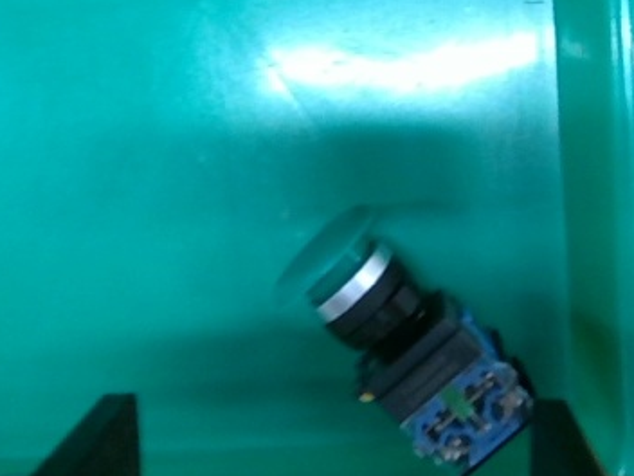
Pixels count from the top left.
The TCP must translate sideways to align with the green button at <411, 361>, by 0.7 in right.
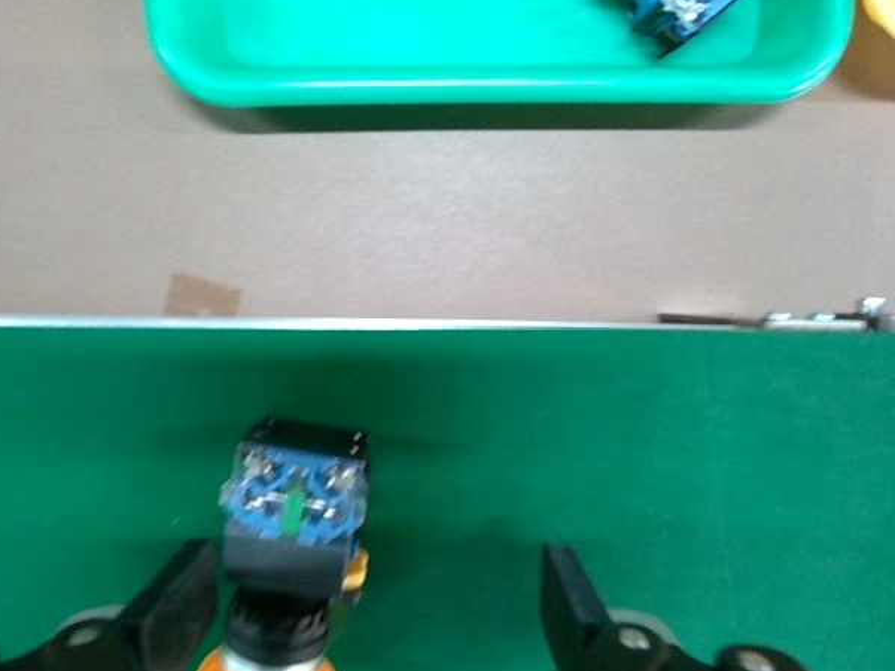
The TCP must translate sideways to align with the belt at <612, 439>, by 2.7 in right.
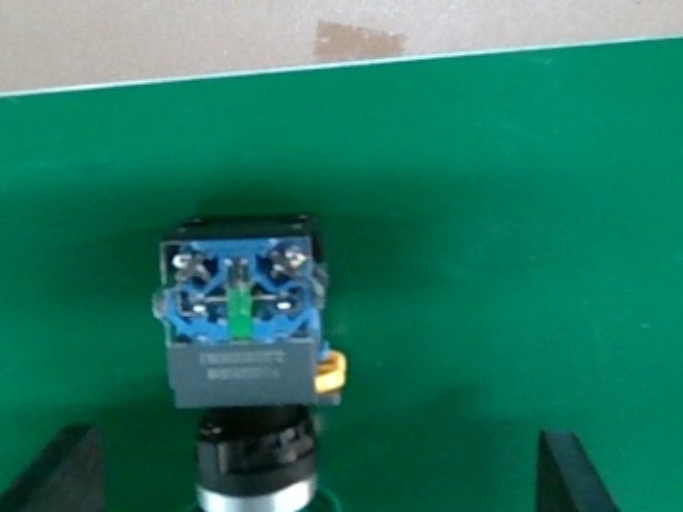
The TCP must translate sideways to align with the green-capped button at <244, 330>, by 0.7 in left.
